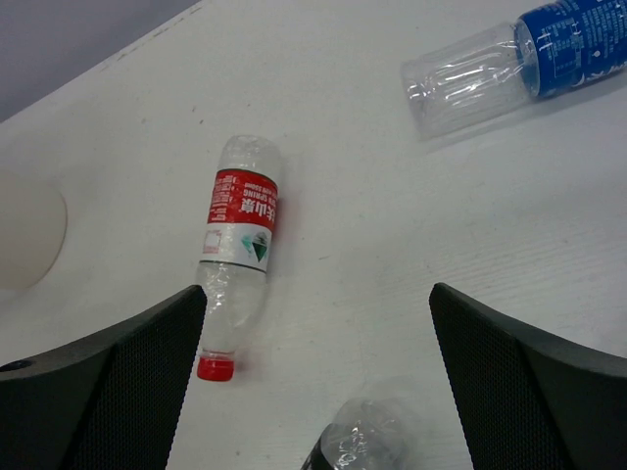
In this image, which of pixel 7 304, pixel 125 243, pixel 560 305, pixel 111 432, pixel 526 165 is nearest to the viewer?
pixel 111 432

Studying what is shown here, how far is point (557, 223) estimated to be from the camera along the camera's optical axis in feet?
0.94

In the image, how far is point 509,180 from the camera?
30.7 centimetres

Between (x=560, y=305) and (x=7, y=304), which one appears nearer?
(x=560, y=305)

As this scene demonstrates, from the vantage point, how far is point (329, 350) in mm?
335

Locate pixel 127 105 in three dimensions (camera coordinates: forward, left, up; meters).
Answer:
(0.553, 0.280, 0.197)

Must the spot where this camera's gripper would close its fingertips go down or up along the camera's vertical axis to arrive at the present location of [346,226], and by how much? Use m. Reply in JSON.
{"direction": "up", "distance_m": 0.031}

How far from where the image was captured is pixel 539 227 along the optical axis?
0.951 feet

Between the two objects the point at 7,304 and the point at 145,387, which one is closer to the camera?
the point at 145,387

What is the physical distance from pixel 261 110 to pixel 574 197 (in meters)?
0.32

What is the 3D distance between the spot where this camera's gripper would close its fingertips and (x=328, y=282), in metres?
0.20

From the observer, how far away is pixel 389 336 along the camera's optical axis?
0.32 m

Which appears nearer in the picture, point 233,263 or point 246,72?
point 233,263

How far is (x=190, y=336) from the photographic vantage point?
0.13m

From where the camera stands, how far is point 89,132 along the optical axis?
57.6cm

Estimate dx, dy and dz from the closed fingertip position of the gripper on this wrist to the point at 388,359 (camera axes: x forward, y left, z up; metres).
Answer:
(0.163, -0.056, -0.079)

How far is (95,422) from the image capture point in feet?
0.26

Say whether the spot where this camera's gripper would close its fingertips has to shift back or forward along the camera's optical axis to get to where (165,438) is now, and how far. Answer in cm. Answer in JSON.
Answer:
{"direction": "back", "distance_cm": 3.7}

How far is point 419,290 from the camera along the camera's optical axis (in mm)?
316

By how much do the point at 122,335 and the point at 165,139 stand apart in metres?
0.46

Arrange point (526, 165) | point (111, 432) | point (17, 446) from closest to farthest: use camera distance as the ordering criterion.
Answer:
point (17, 446) < point (111, 432) < point (526, 165)

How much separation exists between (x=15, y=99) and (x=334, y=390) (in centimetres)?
78.7

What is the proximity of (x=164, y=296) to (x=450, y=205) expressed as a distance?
0.32 metres

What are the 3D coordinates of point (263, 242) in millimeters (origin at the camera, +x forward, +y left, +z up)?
(350, 53, -1)

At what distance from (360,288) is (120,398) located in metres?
0.26

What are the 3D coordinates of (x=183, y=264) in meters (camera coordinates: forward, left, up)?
(0.431, 0.154, -0.027)

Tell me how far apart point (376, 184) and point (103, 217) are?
0.38 meters
